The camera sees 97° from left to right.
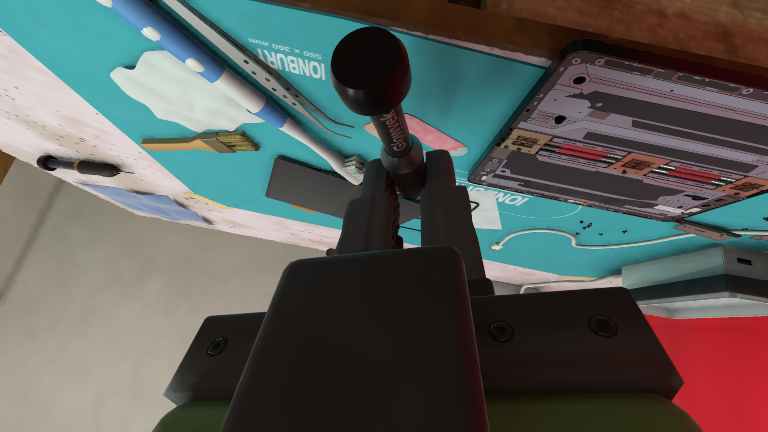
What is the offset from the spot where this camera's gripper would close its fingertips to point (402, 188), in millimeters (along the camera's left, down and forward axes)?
(5, 4, -8)

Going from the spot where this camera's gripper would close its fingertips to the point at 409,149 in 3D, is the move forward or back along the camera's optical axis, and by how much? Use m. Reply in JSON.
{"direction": "back", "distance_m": 0.039}

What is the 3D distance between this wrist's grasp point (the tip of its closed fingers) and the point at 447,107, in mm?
54

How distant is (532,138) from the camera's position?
0.612 feet

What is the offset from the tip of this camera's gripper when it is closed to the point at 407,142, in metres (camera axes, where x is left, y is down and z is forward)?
(0.005, -0.008, -0.044)

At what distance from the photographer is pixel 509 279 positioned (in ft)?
2.02

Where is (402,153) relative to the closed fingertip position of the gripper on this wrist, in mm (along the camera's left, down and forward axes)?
(6, -5, -40)

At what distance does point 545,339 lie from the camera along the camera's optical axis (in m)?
0.06

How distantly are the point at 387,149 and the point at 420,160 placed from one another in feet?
0.05

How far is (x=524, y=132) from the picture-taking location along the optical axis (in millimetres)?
182

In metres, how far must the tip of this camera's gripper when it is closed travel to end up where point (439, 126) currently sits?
0.06

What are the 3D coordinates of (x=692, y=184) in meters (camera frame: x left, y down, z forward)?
(-0.181, -0.018, 0.200)

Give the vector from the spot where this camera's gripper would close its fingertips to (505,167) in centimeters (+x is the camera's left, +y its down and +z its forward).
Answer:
(-6.6, -1.5, 6.4)

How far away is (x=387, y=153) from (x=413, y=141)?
10mm

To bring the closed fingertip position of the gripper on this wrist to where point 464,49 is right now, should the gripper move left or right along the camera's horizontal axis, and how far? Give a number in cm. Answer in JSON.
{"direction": "right", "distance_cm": 2.1}

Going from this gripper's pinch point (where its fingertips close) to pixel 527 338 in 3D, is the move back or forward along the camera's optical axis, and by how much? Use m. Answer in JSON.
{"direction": "back", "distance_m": 0.094}

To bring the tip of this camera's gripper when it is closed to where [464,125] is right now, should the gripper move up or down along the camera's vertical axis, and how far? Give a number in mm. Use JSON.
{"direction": "up", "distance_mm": 35}

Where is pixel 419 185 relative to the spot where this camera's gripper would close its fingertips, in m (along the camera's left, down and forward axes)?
(-0.003, 0.003, -0.010)

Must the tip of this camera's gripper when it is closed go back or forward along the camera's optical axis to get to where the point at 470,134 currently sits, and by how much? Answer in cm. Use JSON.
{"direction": "forward", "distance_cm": 4.6}

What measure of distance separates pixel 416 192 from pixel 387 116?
0.210ft
